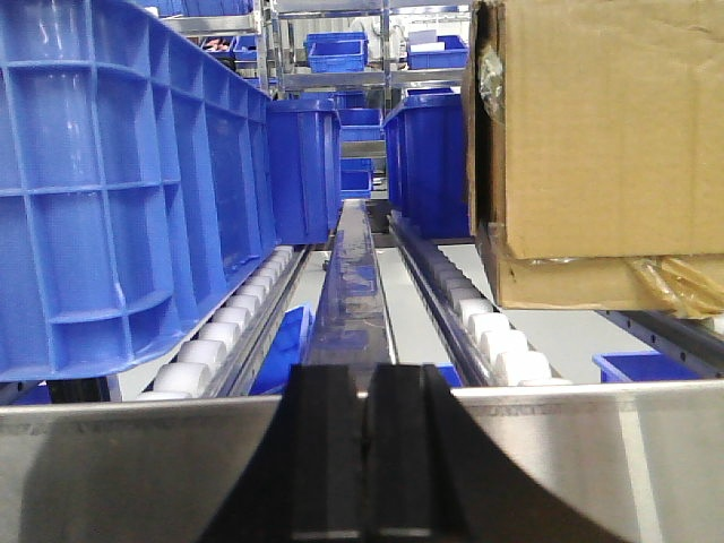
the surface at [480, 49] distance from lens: 14 inches.
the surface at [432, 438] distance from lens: 3 inches.
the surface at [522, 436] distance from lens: 8 inches.
